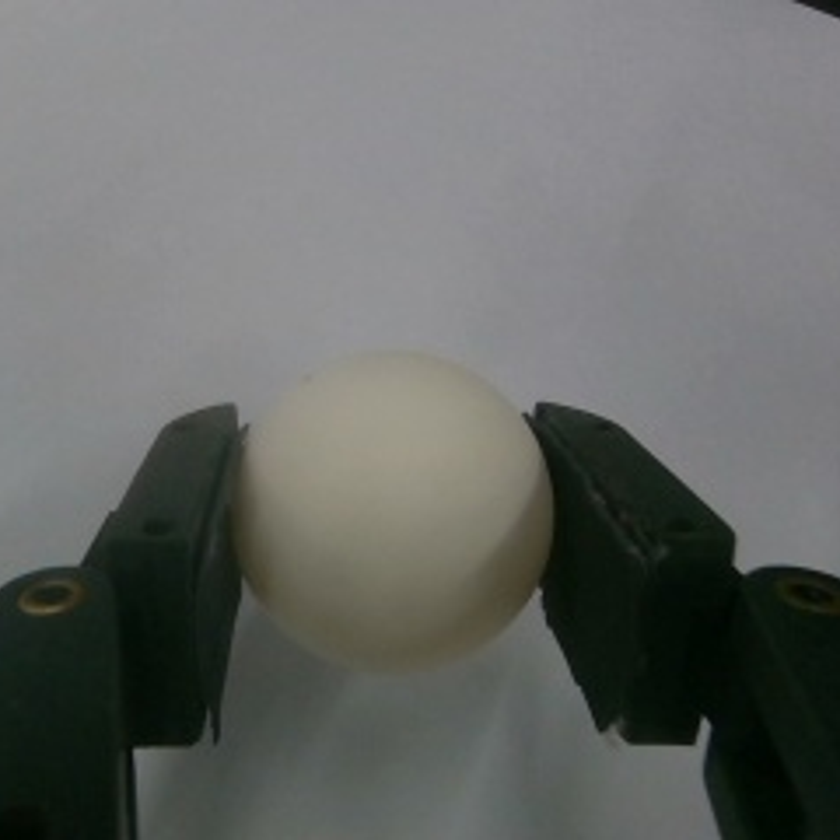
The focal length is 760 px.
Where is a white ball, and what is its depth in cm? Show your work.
Pixel: (390, 498)
Edges: (236, 512), (551, 512)
Span in the image = 551 - 236 = 315 px
Physical span: about 3.6 cm
Distance = focal length * physical span / span in the image = 760 * 3.6 / 315 = 8.7 cm
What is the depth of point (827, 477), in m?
0.160
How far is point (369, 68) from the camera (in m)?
0.214
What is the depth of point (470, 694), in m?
0.124
